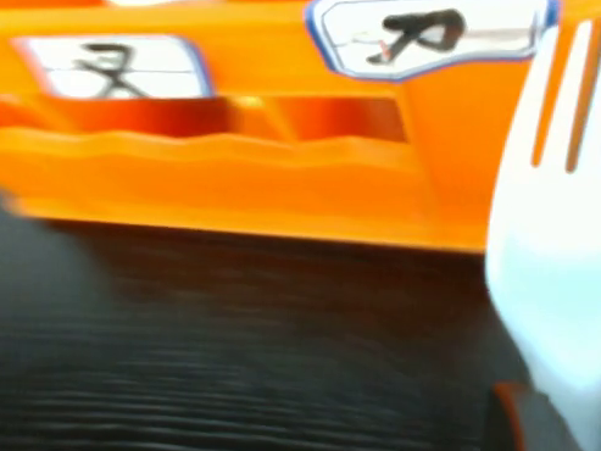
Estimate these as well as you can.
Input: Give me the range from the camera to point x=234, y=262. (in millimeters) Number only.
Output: 286
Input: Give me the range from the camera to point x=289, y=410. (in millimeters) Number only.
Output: 265
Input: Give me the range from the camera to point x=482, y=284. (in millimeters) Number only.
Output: 271
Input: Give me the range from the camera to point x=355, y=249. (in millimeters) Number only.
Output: 282
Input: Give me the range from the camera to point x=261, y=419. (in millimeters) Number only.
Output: 265
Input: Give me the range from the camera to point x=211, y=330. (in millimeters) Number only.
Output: 278
